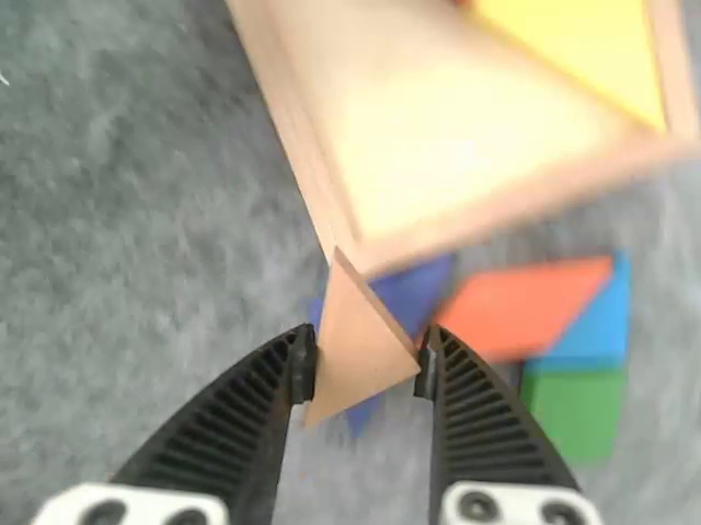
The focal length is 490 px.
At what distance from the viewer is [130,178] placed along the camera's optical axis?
143 mm

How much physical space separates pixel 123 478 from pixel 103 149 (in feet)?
0.32

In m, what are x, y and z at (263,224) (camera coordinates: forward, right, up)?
(0.151, -0.030, 0.012)

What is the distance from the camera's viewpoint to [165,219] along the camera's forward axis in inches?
5.77

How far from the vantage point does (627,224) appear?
0.17 m

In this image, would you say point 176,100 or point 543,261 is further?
point 543,261

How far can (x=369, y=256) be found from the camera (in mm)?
147

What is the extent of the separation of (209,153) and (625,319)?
144 mm

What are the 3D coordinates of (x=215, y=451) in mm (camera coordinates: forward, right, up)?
(83, -25, -32)

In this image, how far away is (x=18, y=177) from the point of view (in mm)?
138

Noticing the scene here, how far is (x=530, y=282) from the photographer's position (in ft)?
0.52

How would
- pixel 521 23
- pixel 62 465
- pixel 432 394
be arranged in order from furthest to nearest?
pixel 62 465, pixel 521 23, pixel 432 394

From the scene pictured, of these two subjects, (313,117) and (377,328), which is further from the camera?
(313,117)

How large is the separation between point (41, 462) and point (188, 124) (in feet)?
0.39

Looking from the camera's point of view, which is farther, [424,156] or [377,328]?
[424,156]

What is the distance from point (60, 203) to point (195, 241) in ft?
0.12

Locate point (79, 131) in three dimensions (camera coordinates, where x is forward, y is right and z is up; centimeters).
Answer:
(13.8, -7.8, 3.6)

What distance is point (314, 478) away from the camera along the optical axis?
174 mm

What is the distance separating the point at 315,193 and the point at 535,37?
0.247 ft

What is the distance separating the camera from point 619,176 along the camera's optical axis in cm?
15.5

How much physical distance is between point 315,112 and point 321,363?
7.3 centimetres

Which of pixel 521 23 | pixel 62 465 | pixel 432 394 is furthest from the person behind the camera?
pixel 62 465

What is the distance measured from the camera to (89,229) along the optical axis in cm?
14.4
